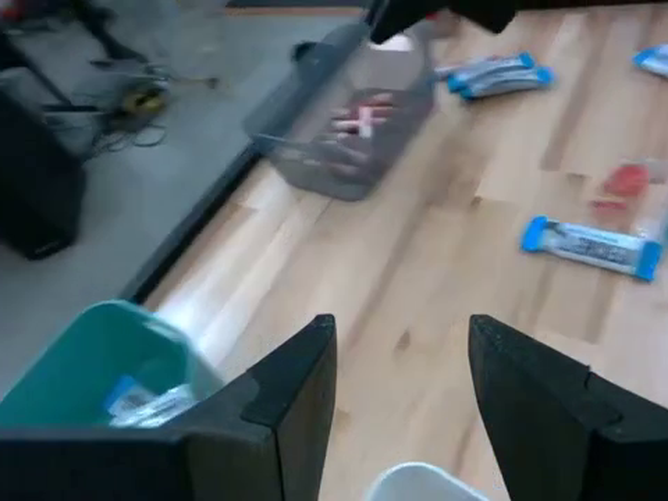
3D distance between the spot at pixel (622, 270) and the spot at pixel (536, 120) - 0.194 m
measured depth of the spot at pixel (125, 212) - 2.255 m
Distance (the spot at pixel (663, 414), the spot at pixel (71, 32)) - 5.125 m
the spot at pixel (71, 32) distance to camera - 4.154 m
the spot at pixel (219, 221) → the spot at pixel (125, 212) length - 1.953 m
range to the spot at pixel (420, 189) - 0.435 m
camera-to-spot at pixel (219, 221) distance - 0.517 m
